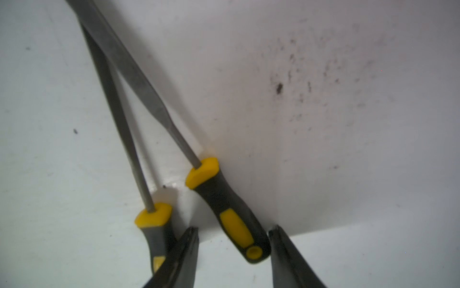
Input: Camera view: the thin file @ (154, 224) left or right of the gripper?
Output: left
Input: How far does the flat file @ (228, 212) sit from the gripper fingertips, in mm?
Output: 24 mm
